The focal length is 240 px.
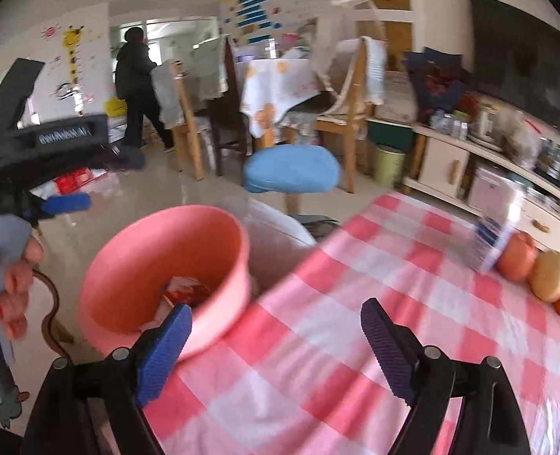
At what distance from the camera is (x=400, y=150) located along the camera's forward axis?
128.1 centimetres

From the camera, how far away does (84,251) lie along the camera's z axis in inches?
43.49

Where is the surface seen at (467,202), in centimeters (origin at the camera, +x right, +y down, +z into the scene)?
(102.5, -14.8, 101.3)

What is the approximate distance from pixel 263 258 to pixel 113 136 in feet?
9.777

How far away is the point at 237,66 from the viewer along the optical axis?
102.2 cm

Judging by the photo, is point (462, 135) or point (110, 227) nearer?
point (462, 135)

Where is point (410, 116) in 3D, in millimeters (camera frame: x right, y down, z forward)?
(772, -669, 1167)

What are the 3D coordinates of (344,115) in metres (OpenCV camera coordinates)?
(0.340, -0.596, 1.144)

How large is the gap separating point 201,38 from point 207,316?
530.3cm

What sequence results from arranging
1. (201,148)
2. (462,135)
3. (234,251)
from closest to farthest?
(234,251), (462,135), (201,148)

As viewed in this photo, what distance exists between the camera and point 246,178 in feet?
1.988

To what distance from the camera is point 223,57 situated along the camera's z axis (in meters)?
0.935

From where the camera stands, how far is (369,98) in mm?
1074

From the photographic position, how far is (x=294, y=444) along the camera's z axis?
0.419 ft

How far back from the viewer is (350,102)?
1077 mm

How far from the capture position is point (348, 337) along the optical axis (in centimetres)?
20.8

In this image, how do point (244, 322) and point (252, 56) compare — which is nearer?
point (244, 322)

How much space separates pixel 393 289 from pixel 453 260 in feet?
0.418

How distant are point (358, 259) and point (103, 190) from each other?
2.398 m

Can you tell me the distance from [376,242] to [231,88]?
112.2 cm

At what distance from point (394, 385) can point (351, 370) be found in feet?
0.442

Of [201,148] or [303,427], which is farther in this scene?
[201,148]

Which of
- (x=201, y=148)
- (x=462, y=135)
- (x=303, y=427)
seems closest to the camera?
(x=303, y=427)
